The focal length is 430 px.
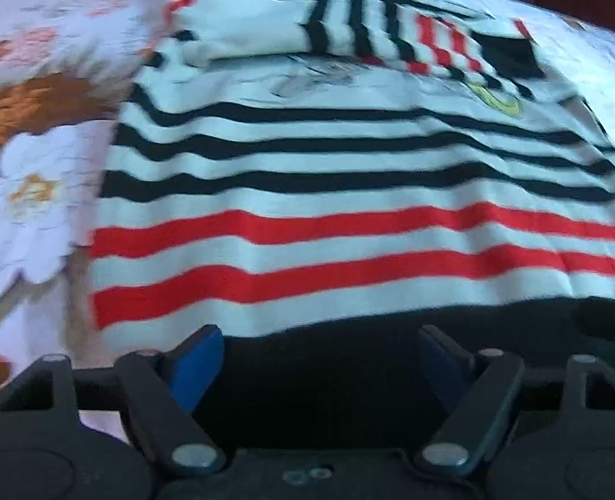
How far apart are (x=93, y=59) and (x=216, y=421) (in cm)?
31.1

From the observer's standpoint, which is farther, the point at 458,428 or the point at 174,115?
the point at 174,115

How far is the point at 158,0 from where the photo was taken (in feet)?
1.302

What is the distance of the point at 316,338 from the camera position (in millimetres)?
174

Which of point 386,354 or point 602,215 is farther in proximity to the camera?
point 602,215

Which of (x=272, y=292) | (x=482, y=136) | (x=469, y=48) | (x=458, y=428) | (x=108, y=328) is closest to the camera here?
(x=458, y=428)

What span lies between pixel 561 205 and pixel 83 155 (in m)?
0.315

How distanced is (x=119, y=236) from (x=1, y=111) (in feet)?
0.592

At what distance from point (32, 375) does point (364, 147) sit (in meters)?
0.223

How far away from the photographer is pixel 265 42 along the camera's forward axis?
0.969ft

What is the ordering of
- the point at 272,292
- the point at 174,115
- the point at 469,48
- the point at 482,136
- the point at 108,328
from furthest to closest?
the point at 469,48 > the point at 482,136 > the point at 174,115 > the point at 272,292 > the point at 108,328

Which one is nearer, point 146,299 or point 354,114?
point 146,299

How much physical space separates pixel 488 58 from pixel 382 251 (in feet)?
0.966

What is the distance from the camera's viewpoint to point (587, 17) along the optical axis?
110.0 cm

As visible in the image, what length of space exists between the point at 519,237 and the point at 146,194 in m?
0.207

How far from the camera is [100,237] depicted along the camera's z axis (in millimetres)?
187

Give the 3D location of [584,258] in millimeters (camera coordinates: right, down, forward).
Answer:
(172, 7, 224)

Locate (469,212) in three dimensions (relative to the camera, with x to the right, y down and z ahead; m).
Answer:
(0.093, -0.021, 0.232)

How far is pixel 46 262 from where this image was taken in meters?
0.182

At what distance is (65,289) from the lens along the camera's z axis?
0.575ft

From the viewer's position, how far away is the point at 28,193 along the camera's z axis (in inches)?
8.09

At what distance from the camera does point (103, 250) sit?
0.602 ft

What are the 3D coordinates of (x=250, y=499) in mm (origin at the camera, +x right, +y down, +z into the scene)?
(-8, 35, 53)
